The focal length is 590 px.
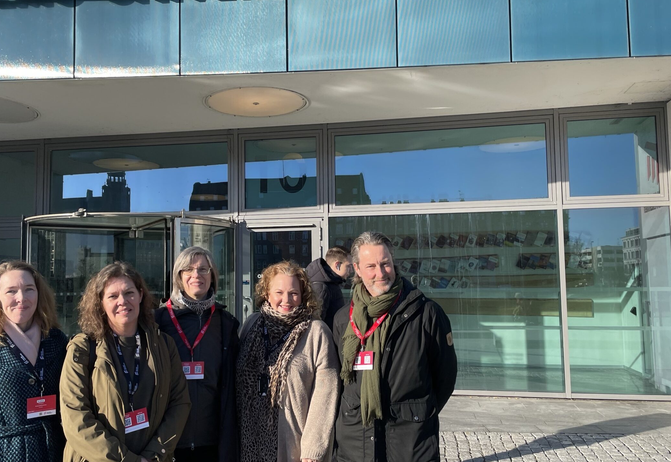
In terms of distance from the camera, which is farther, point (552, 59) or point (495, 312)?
point (495, 312)

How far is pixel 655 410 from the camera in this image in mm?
6904

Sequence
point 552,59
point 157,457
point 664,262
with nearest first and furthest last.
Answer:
point 157,457
point 552,59
point 664,262

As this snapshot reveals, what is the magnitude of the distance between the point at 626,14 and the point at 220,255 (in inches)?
212

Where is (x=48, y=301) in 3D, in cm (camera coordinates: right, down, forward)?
(-137, 33, 279)

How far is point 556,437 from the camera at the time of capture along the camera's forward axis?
577 cm

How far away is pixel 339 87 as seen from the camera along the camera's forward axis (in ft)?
21.5

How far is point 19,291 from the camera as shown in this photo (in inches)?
102

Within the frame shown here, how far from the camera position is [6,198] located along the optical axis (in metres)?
8.56

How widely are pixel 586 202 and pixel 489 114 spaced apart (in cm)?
164

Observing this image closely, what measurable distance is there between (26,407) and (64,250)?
560 cm

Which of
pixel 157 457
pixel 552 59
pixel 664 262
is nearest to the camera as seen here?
pixel 157 457

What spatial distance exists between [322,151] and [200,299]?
528 centimetres

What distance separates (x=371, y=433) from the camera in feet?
9.09

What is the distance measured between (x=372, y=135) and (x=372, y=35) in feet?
7.24

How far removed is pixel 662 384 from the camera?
7412mm

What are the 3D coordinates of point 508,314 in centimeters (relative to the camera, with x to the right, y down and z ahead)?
(222, 107, 772)

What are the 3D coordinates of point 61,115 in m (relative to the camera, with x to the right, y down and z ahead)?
(-3.48, -1.46, 7.35)

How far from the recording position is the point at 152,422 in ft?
8.59

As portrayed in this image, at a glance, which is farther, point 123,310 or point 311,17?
point 311,17

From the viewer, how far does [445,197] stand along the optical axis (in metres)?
7.87

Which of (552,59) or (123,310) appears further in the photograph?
(552,59)

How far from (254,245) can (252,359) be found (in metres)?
5.22
